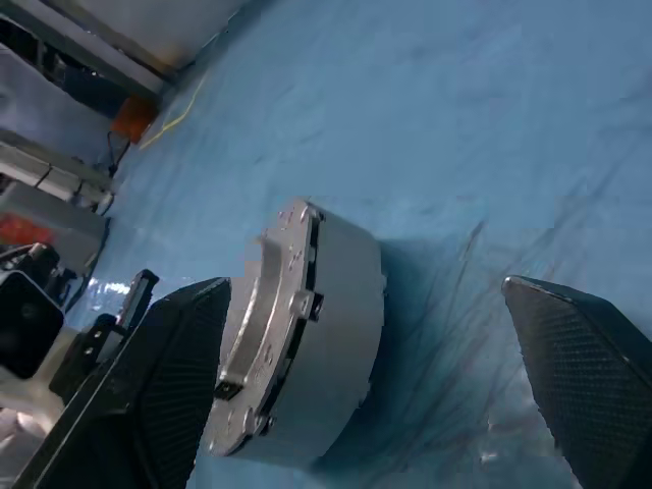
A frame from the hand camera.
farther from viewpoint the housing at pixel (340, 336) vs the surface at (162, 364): The housing at pixel (340, 336)
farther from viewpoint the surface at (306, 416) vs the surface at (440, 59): The surface at (440, 59)
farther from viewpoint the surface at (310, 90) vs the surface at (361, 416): The surface at (310, 90)
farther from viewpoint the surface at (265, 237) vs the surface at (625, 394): The surface at (265, 237)
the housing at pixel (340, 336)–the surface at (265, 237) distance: 4.3 cm
